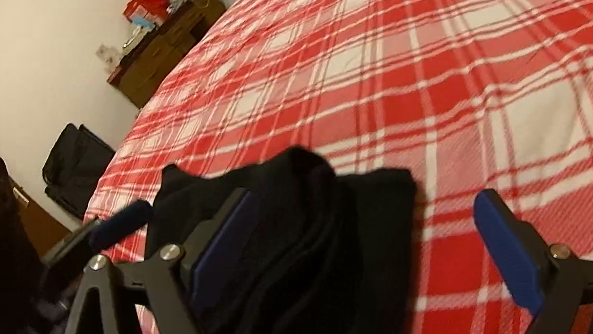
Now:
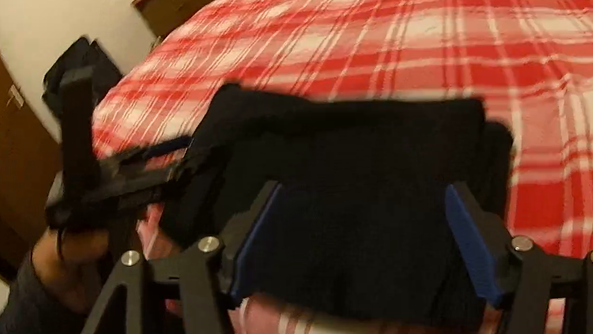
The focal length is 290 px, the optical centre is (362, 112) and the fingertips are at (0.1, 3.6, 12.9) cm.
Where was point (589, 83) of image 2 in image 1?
[518, 88]
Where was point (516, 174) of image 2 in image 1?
[429, 227]
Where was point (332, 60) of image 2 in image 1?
[264, 118]
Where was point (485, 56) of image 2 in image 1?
[400, 85]
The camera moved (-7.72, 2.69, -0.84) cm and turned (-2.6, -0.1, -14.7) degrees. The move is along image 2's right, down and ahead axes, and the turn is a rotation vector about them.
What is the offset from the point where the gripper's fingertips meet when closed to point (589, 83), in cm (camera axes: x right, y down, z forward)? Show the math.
In image 1: (518, 88)
Lens distortion: too large to triangulate
Depth ≈ 17.7 cm
Right of the camera ≈ 18.0 cm
Down from the camera ≈ -2.3 cm
Offset = (right, down, depth) - fingertips = (18.0, -2.3, 17.7) - (0.1, 3.6, 12.9) = (17.9, -5.9, 4.8) cm
Would closing now pinch that exact spot? no
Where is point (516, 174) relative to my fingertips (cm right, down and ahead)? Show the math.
In image 1: (429, 227)
Lens distortion: too large to triangulate
Depth ≈ 16.3 cm
Right of the camera ≈ 9.8 cm
Down from the camera ≈ 3.9 cm
Offset = (right, down, depth) - fingertips = (9.8, 3.9, 16.3) - (0.1, 3.6, 12.9) = (9.7, 0.3, 3.4) cm
Would closing now pinch that exact spot? no
